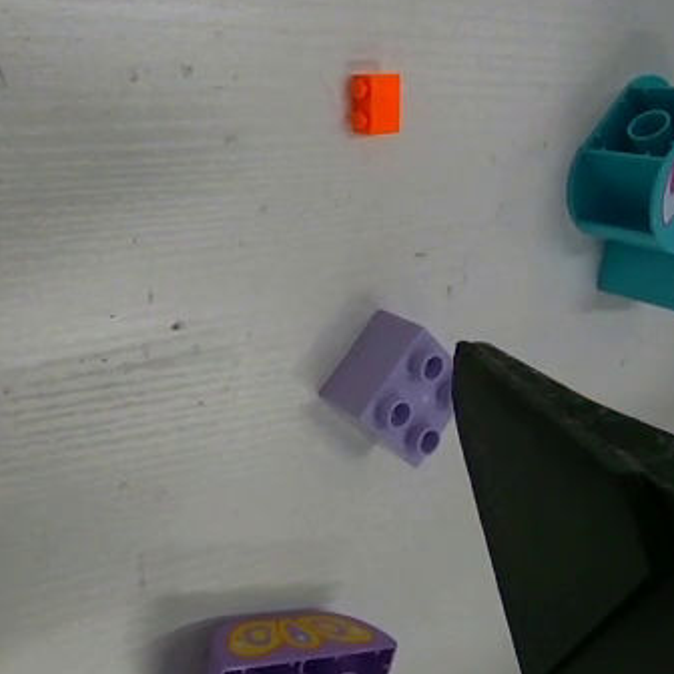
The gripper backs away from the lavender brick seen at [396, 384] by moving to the left.
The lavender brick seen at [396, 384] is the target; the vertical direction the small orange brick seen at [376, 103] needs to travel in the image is down.
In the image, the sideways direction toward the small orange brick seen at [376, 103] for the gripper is right.
